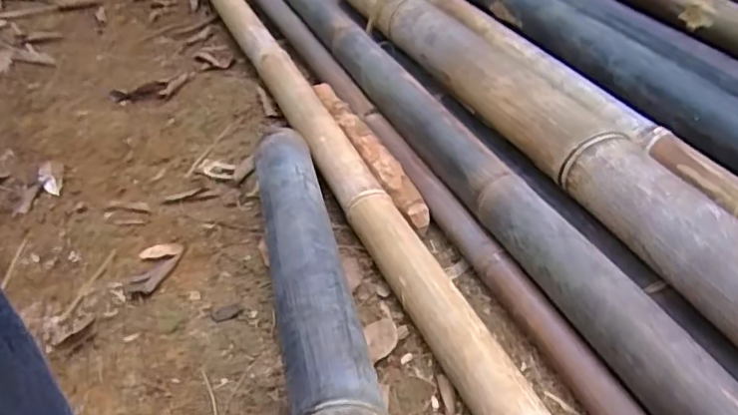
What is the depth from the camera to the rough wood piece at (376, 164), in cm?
92.7
